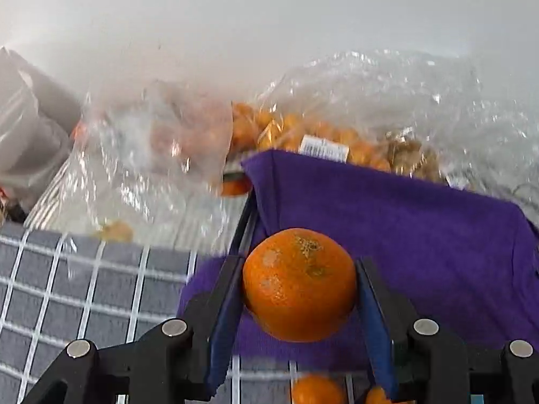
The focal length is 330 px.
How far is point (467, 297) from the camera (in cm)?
28.0
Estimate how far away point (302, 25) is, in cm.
40.0
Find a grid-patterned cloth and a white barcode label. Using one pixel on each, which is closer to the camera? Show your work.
Grid-patterned cloth: pixel (32, 308), depth: about 19.2 cm
White barcode label: pixel (314, 146), depth: about 38.5 cm
Compare the depths: 19.2 < 38.5
Closer: grid-patterned cloth
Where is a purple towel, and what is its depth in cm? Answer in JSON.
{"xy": [463, 253], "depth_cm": 32.6}
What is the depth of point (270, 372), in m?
0.21
